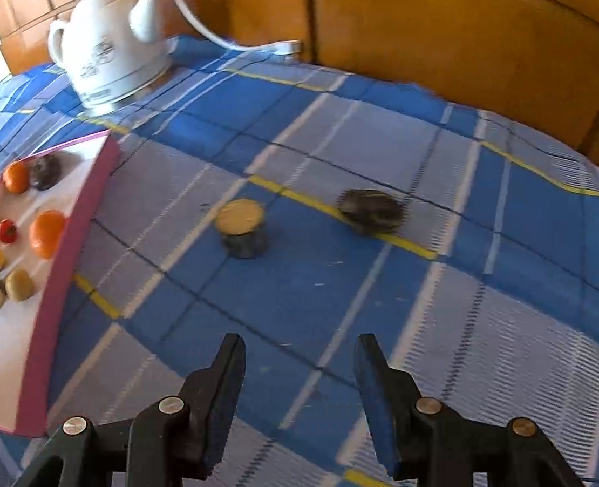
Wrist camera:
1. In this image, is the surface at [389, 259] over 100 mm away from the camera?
yes
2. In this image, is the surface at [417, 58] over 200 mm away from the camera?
yes
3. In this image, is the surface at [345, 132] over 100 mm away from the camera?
yes
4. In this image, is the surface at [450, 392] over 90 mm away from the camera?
yes
